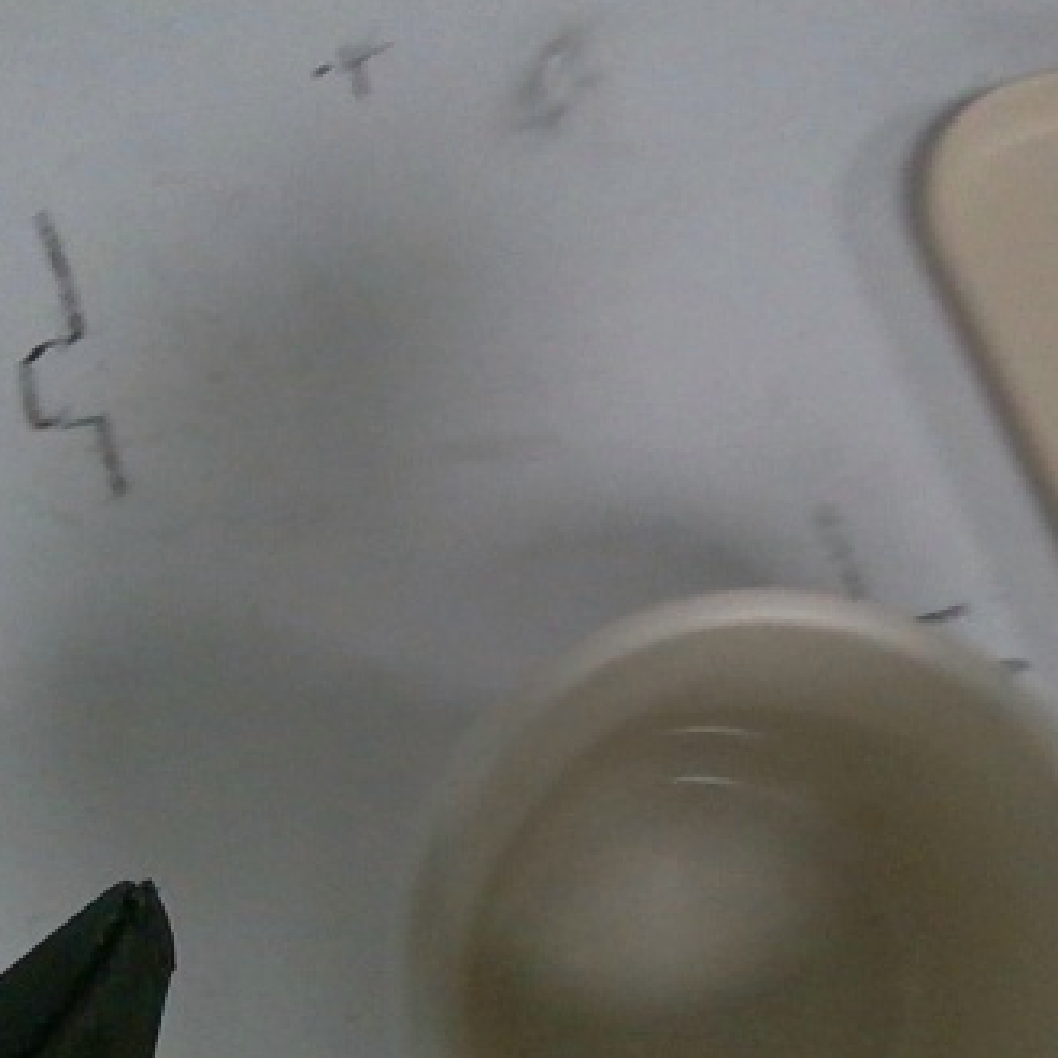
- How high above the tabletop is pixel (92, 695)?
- 0.0 cm
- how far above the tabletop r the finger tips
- 13.8 cm
